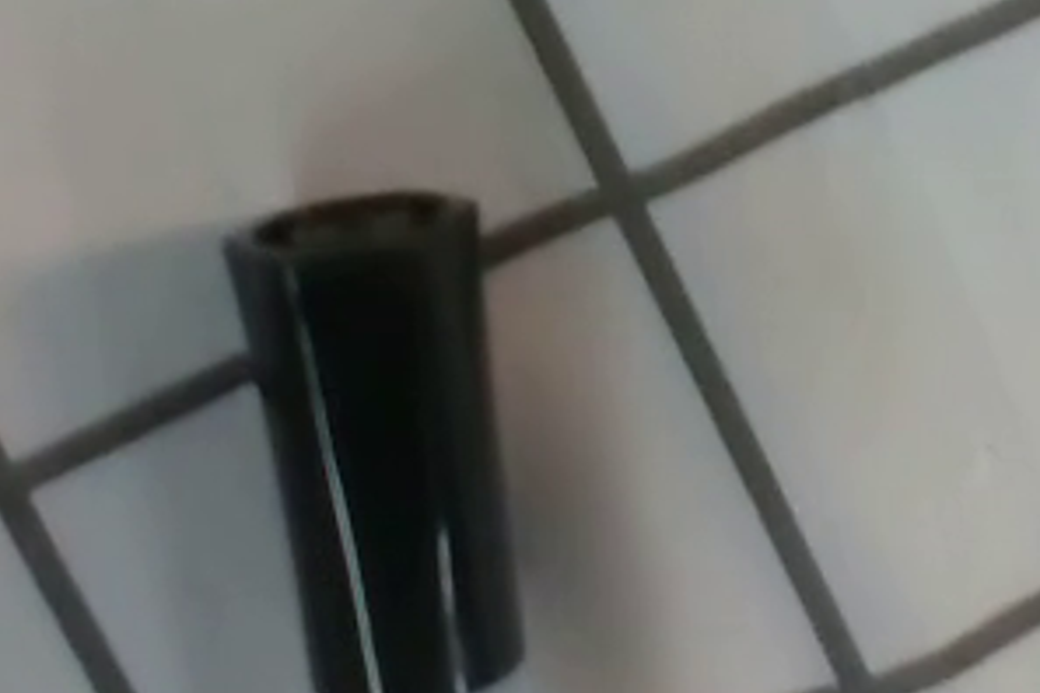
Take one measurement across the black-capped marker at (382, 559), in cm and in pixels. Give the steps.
Actual span ≈ 1.4 cm
Opposite edges: (294, 570), (509, 544)
Span in the image = √((509 − 294)² + (570 − 544)²) = 217 px
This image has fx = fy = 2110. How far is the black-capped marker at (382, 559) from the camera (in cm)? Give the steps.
Distance from the camera = focal length × actual span / span in the image = 2110 × 1.4 / 217 = 13.6 cm
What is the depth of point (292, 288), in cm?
13.1
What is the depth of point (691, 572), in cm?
14.8
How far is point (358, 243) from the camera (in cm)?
13.1
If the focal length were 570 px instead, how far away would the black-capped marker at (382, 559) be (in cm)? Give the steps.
Distance from the camera = focal length × actual span / span in the image = 570 × 1.4 / 217 = 3.7 cm
